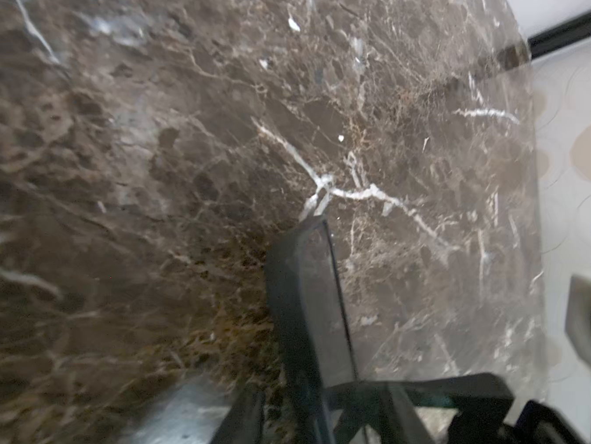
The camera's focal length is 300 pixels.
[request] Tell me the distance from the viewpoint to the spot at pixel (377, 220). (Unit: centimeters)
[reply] 18 centimeters
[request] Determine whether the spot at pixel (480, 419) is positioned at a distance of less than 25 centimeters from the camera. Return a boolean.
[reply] true
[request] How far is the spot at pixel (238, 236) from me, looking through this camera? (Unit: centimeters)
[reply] 12 centimeters
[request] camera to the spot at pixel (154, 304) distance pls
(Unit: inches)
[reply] 4 inches
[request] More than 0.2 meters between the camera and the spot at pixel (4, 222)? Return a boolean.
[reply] false
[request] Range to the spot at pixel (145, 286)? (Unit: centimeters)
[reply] 10 centimeters
